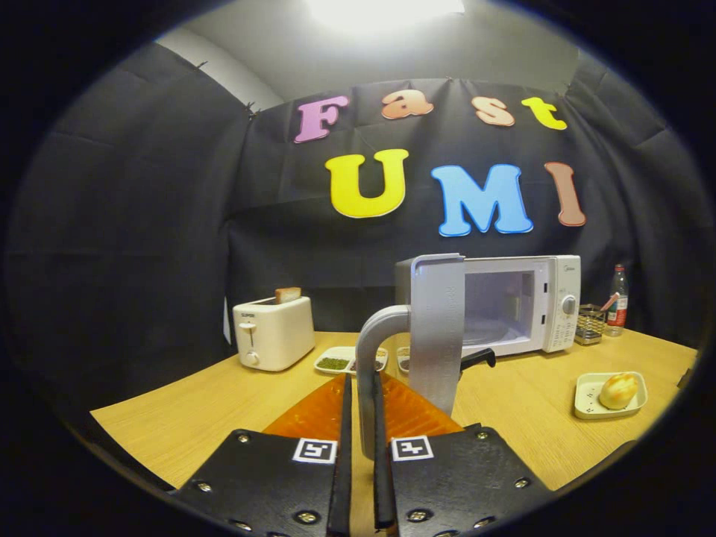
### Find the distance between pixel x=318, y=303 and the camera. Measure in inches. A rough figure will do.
34in or so.

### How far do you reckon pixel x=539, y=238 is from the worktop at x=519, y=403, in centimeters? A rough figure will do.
About 66cm, straight-line.

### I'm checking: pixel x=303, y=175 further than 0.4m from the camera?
Yes.

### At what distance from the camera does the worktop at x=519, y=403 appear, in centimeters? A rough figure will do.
25cm from the camera.

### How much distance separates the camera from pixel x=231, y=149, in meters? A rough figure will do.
Depth: 0.93m.

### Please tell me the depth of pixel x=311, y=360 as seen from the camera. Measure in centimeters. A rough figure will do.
I'd say 55cm.

